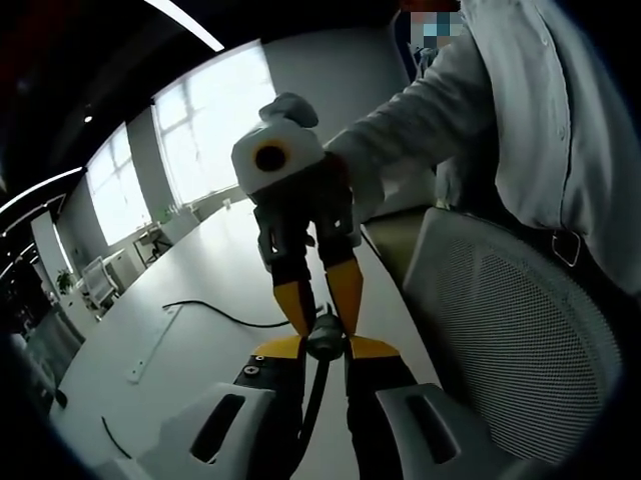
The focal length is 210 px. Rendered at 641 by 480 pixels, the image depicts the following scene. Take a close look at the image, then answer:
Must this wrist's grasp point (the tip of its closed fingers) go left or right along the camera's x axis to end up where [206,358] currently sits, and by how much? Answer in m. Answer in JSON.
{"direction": "left", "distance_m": 0.227}

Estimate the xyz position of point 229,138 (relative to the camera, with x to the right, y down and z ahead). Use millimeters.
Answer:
(-1120, -1229, 2121)

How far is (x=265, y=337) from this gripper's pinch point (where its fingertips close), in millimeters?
282

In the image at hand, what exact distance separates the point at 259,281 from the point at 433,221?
43.2 centimetres

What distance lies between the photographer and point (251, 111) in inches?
78.85

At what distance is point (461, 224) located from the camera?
24.6cm

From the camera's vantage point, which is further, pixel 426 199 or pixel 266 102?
pixel 426 199

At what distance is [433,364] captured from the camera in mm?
223

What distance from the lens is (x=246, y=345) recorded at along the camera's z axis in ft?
1.102

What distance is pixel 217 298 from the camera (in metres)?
0.500

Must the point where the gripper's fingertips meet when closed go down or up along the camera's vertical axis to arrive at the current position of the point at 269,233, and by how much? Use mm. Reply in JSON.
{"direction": "up", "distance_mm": 66}

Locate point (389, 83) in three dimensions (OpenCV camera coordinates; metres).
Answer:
(0.718, -1.765, 1.794)

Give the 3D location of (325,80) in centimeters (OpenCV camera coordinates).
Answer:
(0.5, -175.5, 181.5)

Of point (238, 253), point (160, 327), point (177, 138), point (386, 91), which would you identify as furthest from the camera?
point (177, 138)

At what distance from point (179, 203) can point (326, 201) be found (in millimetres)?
2986

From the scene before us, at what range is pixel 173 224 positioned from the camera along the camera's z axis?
1.349m

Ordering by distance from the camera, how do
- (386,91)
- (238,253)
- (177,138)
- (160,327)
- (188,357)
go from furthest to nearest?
(177,138) > (386,91) > (238,253) > (160,327) > (188,357)

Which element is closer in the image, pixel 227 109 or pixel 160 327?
pixel 160 327

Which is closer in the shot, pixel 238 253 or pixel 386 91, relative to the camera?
pixel 238 253

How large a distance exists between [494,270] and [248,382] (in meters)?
0.262

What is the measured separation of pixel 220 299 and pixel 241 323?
139 mm

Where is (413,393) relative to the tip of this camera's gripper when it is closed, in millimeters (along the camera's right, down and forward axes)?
(28, -5, -60)

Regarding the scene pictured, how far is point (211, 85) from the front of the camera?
1818 millimetres

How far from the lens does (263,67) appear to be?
177.4cm

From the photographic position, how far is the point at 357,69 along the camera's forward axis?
1.745 meters

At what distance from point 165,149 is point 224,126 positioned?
1.007 metres

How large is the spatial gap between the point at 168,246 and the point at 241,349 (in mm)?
3036
